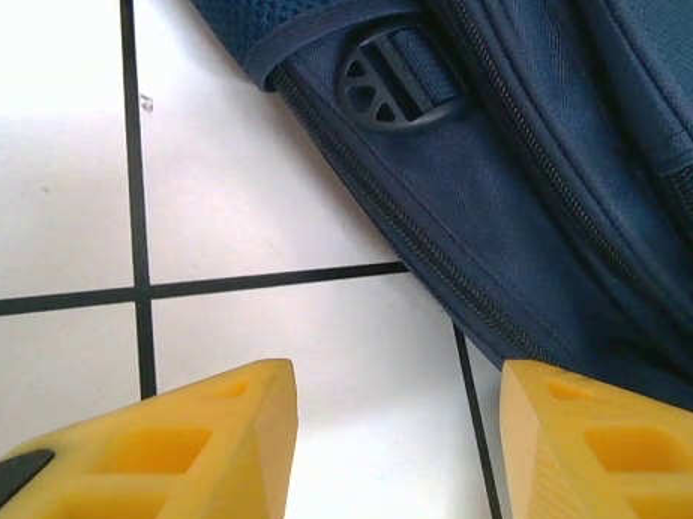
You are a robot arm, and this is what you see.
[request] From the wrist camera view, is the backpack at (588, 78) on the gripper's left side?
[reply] No
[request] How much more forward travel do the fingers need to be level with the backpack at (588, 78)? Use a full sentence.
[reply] The remaining forward travel before the fingers are even with the backpack at (588, 78) is 8.3 centimeters.
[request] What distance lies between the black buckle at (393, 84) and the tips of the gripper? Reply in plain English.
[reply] Straight-line range from the fingertips to the black buckle at (393, 84): 9.1 centimeters.
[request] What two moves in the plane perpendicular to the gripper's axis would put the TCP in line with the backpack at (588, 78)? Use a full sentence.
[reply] In the end effector's frame, pointing the fingers straight at the backpack at (588, 78) calls for a shift of 5.1 centimeters right and 2.5 centimeters up.
